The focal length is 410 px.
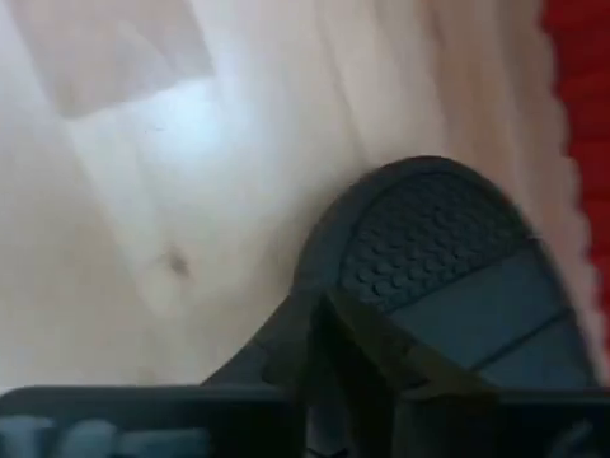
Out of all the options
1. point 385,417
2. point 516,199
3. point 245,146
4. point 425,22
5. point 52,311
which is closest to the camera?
point 385,417

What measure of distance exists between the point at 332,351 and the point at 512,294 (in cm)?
7.4

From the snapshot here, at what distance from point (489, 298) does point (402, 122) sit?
0.238ft

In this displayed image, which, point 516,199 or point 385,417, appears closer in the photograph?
point 385,417

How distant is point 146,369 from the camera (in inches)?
4.66

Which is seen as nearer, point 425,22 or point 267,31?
point 267,31

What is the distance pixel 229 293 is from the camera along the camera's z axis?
0.427 ft

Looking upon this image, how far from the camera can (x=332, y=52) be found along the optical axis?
0.144 metres

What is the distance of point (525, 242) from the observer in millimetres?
143

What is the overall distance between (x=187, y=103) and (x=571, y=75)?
0.616ft

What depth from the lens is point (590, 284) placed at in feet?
0.792

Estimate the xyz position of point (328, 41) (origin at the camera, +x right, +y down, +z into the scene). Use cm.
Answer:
(0.8, -6.5, 14.3)

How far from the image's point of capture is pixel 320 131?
144mm

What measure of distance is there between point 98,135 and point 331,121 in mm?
76

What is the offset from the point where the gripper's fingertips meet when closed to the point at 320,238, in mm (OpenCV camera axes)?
(1, -16, 12)

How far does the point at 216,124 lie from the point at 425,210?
0.229 feet

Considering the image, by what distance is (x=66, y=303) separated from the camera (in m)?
0.106

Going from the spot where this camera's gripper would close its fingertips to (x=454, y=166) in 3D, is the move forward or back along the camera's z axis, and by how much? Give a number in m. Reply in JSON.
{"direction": "forward", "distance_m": 0.031}

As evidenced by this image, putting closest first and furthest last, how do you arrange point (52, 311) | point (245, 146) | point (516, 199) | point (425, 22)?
1. point (52, 311)
2. point (245, 146)
3. point (425, 22)
4. point (516, 199)

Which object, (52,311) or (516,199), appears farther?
(516,199)

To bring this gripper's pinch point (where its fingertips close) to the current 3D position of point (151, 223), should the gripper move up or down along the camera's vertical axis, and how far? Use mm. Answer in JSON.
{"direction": "up", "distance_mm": 21}

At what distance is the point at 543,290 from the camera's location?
14.1 centimetres

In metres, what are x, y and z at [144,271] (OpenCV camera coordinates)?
(-0.047, 0.012, 0.116)

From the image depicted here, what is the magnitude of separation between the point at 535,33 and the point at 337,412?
200 mm

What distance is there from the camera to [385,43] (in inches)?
6.13

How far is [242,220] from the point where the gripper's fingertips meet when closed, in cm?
3.9

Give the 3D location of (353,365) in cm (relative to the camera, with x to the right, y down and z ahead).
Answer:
(0.9, 2.6, 8.0)
